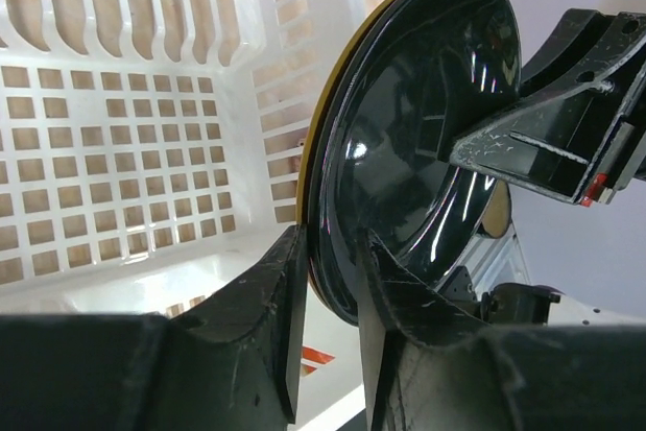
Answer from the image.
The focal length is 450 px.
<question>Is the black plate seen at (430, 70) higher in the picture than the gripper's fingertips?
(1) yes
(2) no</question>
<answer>1</answer>
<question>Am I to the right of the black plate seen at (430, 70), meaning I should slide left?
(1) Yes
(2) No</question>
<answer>2</answer>
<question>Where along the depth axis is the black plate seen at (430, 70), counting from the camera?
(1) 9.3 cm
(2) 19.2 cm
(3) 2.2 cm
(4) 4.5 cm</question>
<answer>2</answer>
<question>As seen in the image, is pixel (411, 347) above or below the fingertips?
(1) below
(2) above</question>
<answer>1</answer>
